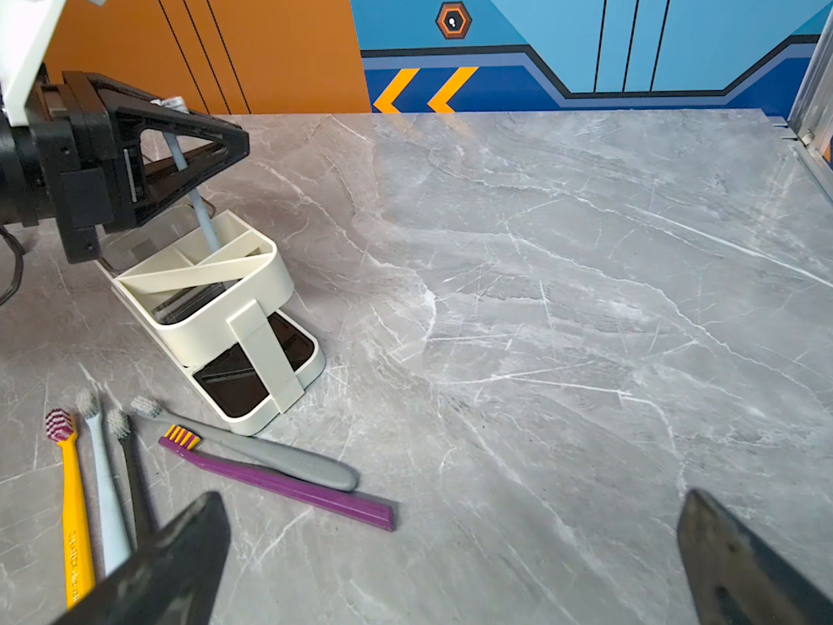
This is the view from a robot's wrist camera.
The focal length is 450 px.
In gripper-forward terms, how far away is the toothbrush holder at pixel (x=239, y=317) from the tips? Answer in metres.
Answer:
0.166
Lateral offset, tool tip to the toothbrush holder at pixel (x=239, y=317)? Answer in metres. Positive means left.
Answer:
+0.131
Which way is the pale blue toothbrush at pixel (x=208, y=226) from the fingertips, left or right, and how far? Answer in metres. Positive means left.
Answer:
+0.168
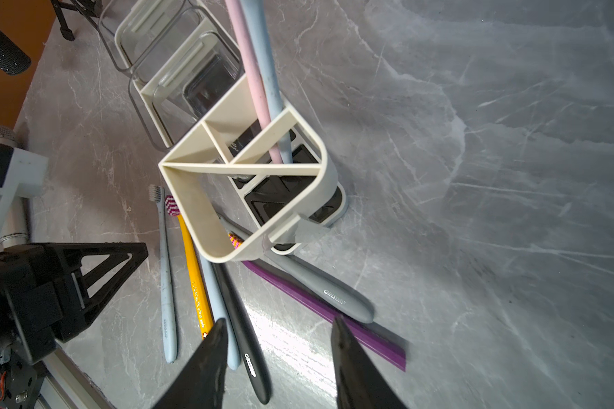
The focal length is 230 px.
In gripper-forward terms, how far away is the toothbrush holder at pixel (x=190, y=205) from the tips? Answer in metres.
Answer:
0.054
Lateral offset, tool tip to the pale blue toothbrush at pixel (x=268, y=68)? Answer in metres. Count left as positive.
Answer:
+0.005
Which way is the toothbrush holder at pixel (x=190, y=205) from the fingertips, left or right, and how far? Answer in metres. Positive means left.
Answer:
+0.053
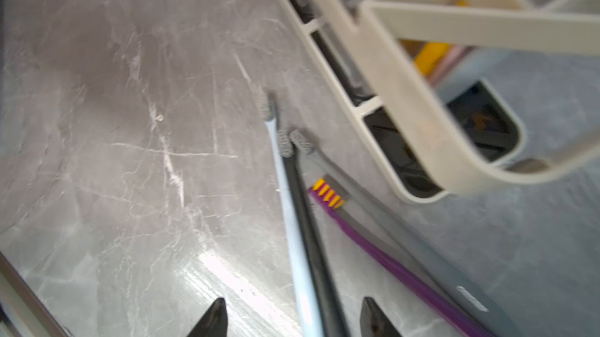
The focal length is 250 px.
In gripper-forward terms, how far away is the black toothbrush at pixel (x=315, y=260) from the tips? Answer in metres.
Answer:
0.072
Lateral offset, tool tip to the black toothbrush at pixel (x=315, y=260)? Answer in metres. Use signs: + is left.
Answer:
-0.015
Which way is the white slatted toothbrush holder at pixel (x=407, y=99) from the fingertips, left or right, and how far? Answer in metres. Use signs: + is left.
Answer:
-0.038
